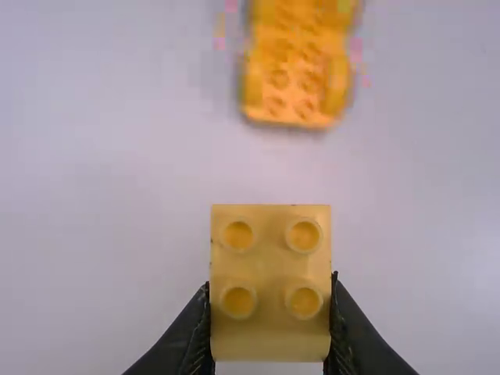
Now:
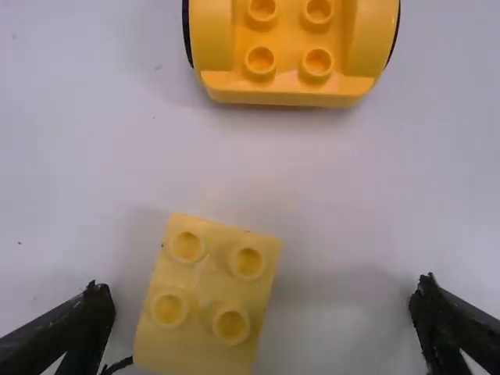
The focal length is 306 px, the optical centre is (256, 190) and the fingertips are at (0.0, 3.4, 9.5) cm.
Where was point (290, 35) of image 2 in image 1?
[294, 92]
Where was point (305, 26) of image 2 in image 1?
[302, 87]
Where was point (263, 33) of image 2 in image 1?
[280, 89]
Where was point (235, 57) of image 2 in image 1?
[264, 100]
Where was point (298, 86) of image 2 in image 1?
[298, 119]
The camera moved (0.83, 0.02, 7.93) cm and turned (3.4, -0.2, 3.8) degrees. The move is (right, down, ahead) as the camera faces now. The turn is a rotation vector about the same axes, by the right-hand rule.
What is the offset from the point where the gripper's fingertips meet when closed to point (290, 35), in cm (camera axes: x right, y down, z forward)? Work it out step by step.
Same point in image 1: (294, 92)
Lens distortion: small
With the camera's turn undone = (294, 92) rotated by (-3.4, 0.2, -3.8) degrees = (289, 109)
Shift in y = 109 − 35 = 74 px
Pixels from centre = 109 − 190 = -81 px
Depth = (focal length × move down − pixels from centre × move ahead) / shift = (306 × 0.02 − (-81) × 7.93) / 74 = (6.12 − (-642.33)) / 74 = 648.45 / 74 = 8.8 cm
Right of the camera = (x − centre x) × depth / focal length = (290 − 256) × 8.8 / 306 = 1.0 cm
Down from the camera = (y − centre y) × depth / focal length = (35 − 190) × 8.8 / 306 = -4.5 cm
From the fingertips = (right, down, depth) − fingertips = (1.0, -4.5, 8.8) − (0.0, 3.4, 9.5) = (1.0, -7.9, -0.7) cm
Between the fingers? no
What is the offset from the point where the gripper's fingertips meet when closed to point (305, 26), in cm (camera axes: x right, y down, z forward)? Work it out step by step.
Same point in image 1: (302, 87)
Lens distortion: small
With the camera's turn undone = (302, 87) rotated by (-3.4, 0.2, -3.8) degrees = (296, 104)
Shift in y = 104 − 26 = 78 px
Pixels from centre = 104 − 190 = -86 px
Depth = (focal length × move down − pixels from centre × move ahead) / shift = (306 × 0.02 − (-86) × 7.93) / 78 = (6.12 − (-681.98)) / 78 = 688.1 / 78 = 8.8 cm
Right of the camera = (x − centre x) × depth / focal length = (305 − 256) × 8.8 / 306 = 1.4 cm
Down from the camera = (y − centre y) × depth / focal length = (26 − 190) × 8.8 / 306 = -4.7 cm
From the fingertips = (right, down, depth) − fingertips = (1.4, -4.7, 8.8) − (0.0, 3.4, 9.5) = (1.4, -8.1, -0.7) cm
Between the fingers? no
